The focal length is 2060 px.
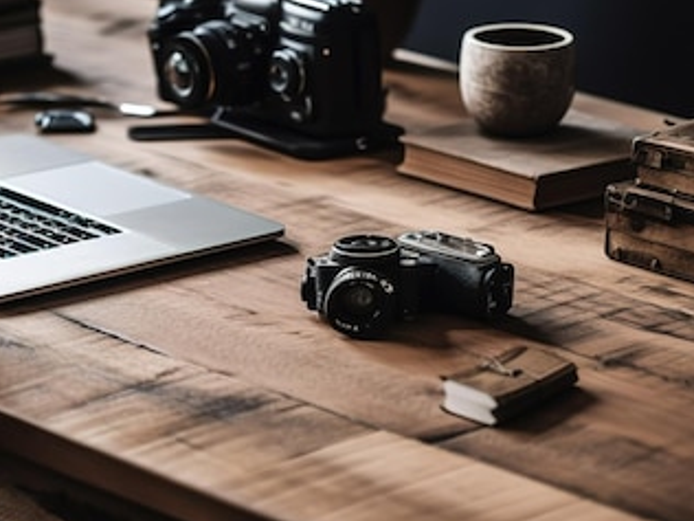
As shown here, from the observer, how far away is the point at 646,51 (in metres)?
2.59

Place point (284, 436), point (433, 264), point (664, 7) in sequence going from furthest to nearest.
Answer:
point (664, 7), point (433, 264), point (284, 436)

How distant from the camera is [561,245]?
1.80 metres

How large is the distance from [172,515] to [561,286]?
493mm

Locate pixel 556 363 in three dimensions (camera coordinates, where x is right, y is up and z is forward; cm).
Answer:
(15, -7, 148)

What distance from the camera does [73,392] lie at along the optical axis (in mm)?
1443

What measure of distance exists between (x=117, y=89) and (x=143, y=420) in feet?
3.04

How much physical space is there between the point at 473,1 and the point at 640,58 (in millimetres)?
268

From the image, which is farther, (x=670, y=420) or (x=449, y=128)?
(x=449, y=128)

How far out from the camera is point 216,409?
56.1 inches

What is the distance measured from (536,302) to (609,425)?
25 centimetres

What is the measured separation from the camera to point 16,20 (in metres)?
2.35

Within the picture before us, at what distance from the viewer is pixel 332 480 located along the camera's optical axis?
51.8 inches

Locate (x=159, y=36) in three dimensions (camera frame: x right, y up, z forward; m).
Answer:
(-0.19, 0.23, 2.13)

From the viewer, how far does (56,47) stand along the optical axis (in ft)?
8.05

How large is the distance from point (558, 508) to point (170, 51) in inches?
37.4

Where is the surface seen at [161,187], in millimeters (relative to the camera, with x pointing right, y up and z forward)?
(-171, 67, 1887)

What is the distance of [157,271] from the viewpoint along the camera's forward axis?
1710 millimetres

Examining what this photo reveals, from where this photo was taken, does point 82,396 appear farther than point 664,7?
No

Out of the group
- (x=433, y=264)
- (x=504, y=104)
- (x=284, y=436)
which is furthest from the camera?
(x=504, y=104)

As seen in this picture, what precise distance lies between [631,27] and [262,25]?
2.28 ft

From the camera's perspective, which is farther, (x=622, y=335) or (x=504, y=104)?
(x=504, y=104)

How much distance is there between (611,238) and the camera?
5.79 ft
